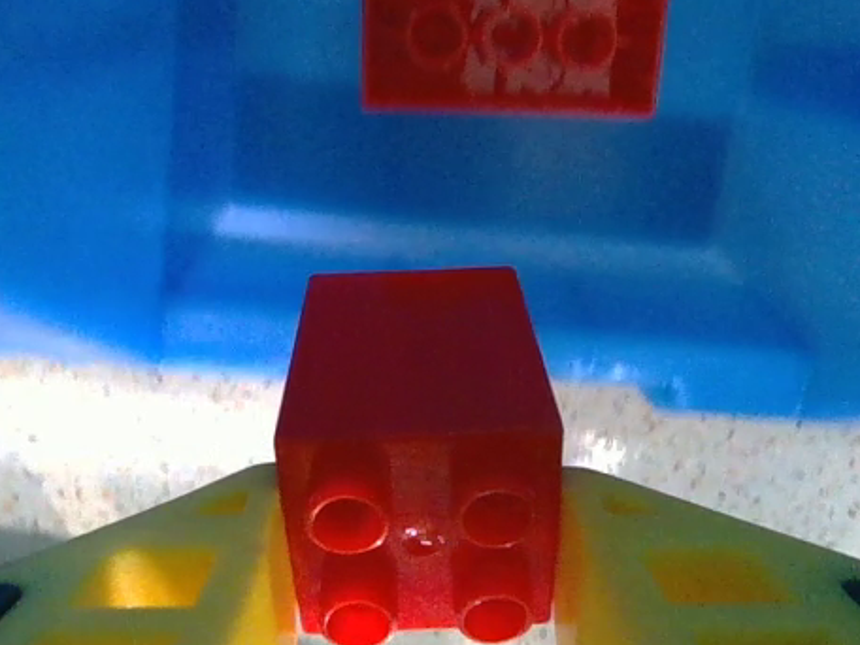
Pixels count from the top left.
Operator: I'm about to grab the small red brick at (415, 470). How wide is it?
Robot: ~3.1 cm
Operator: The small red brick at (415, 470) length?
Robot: ~4.6 cm
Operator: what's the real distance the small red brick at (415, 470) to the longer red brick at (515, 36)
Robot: ~10.5 cm
